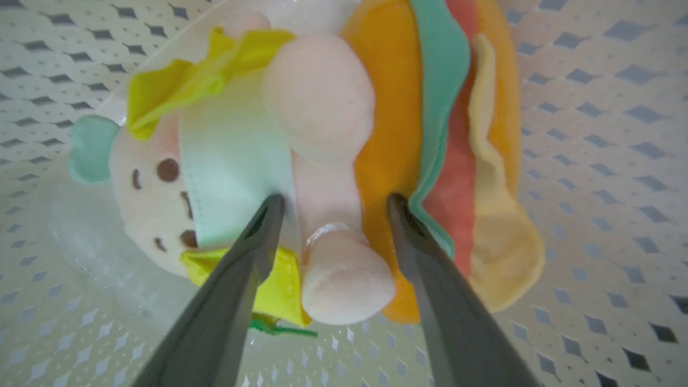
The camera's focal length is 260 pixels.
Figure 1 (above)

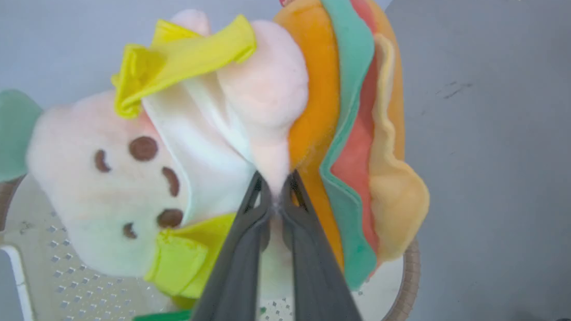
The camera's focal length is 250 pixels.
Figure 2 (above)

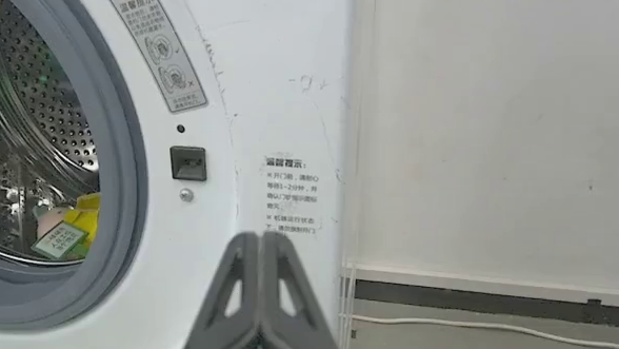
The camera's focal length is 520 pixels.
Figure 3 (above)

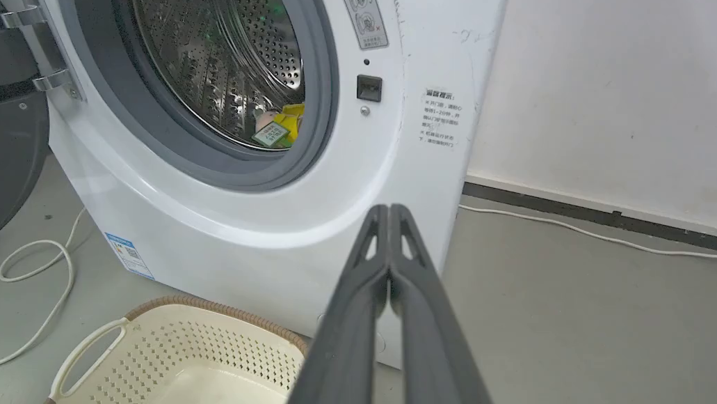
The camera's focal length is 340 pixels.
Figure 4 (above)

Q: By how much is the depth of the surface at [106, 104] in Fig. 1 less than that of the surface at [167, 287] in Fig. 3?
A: 0.229 meters
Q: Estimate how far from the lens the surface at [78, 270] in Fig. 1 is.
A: ~0.152 meters
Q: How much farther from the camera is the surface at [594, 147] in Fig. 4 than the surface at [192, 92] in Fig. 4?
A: ~0.195 meters
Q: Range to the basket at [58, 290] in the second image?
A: ~0.198 meters
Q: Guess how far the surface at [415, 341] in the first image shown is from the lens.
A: ~0.142 meters
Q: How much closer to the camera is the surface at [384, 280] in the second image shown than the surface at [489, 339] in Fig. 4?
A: 0.405 meters
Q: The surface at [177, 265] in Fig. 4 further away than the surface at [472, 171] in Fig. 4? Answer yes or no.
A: No
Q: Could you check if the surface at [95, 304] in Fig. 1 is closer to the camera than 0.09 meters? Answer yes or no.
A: No
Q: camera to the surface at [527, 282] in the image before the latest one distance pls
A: ~0.876 meters
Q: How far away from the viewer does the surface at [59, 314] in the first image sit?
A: ~0.136 meters
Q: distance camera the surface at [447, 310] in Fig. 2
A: ~0.346 meters
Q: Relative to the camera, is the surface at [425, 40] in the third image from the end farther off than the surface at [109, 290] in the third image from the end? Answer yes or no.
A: Yes
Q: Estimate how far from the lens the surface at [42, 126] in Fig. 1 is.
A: ~0.117 meters
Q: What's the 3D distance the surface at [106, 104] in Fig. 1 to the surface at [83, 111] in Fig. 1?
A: ~0.010 meters
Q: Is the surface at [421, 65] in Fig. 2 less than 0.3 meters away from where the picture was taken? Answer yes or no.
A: No
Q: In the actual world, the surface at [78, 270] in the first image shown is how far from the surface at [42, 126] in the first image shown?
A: ~0.087 meters
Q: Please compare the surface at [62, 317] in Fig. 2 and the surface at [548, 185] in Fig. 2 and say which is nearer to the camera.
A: The surface at [62, 317] in Fig. 2
